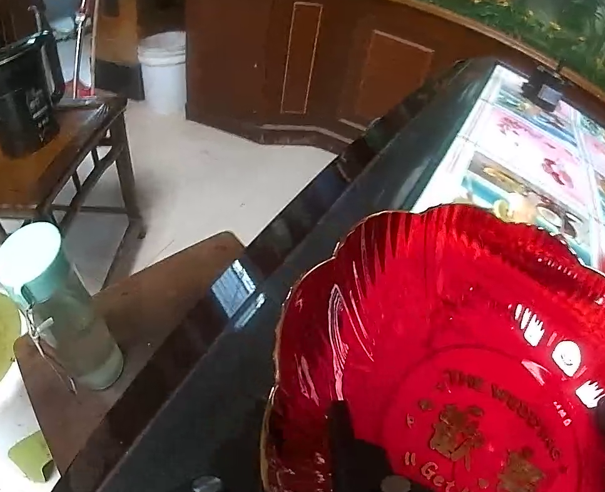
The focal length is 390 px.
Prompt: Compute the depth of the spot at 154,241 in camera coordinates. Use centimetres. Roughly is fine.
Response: 115cm, roughly.

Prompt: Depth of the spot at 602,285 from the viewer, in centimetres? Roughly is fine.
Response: Approximately 15cm.

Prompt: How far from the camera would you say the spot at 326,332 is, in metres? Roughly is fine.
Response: I'd estimate 0.13m.

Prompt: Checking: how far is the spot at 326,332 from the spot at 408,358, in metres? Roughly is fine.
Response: Just about 0.04m.

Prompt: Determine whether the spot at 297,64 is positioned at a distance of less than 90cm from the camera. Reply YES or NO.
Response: NO

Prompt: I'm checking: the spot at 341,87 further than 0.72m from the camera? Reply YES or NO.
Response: YES

